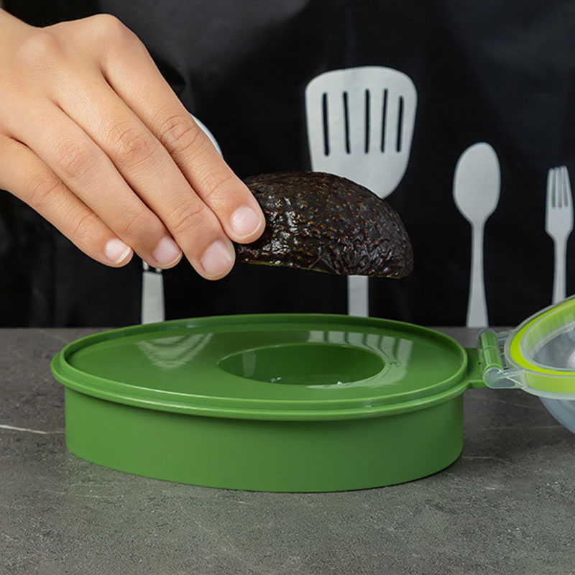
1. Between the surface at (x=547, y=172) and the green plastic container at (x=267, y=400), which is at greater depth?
surface at (x=547, y=172)
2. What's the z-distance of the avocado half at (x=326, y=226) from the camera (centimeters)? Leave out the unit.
44
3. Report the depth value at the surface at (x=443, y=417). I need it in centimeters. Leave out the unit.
43
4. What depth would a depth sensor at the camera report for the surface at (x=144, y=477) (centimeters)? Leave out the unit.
43
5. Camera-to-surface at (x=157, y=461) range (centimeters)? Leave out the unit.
43
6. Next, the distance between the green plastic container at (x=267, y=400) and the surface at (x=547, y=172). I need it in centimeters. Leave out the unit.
29
